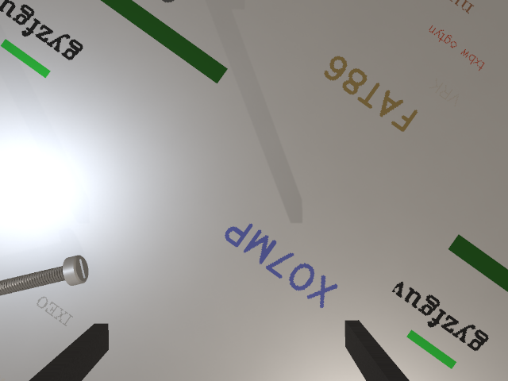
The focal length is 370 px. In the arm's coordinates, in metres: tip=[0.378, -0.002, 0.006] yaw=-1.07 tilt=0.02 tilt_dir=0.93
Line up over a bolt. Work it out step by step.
Bolt: at (68, 272)
Where the gripper would land: (232, 306)
Error right in the picture: about -0.082 m
Error up in the picture: about 0.022 m
Picture right, in the arm's axes = (cos(yaw), sin(yaw)) = (cos(-1.07), sin(-1.07)) = (0.480, -0.877)
Picture up, in the arm's axes = (-sin(yaw), cos(yaw)) = (0.877, 0.480)
Move = error right * picture right + error up * picture up = -0.082 * (0.480, -0.877) + 0.022 * (0.877, 0.480) = (-0.020, 0.082) m
New position = tip + move = (0.378, -0.002) + (-0.020, 0.082) = (0.358, 0.080) m
Length of the move = sqrt((-0.020)^2 + 0.082^2) = 0.084 m
Lined up before moving (within 0.02 m)? 0.084 >= 0.02, so no
